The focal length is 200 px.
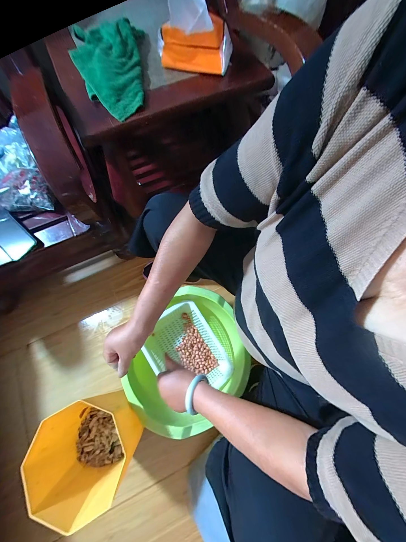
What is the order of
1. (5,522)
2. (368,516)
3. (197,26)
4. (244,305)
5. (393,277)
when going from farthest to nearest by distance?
(5,522), (197,26), (244,305), (368,516), (393,277)

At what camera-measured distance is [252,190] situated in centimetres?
23.9

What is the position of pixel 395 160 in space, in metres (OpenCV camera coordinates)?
(0.134, -0.077, 0.137)

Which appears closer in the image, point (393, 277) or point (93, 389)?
point (393, 277)

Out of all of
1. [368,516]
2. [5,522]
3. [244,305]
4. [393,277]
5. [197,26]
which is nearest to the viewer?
[393,277]

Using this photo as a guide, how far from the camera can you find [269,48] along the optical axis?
0.649 m

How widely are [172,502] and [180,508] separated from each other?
0.028m

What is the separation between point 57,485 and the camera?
44.1 cm

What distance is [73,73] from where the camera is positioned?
0.496 meters

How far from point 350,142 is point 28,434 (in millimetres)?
1085

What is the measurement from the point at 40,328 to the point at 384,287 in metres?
1.056

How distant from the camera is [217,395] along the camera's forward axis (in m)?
0.361

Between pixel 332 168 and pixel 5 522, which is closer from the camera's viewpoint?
pixel 332 168

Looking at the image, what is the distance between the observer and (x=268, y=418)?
0.302m

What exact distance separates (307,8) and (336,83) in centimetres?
83.4

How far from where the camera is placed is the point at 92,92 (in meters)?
0.456

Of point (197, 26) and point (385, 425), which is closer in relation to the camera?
point (385, 425)

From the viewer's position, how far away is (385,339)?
0.540 ft

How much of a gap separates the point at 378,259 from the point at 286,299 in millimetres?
98

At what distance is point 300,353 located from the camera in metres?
0.232

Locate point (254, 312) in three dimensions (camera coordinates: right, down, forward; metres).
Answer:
(0.089, 0.072, 0.342)

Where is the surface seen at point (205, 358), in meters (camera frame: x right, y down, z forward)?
(0.011, 0.312, 0.705)

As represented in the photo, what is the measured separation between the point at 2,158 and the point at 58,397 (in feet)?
2.618
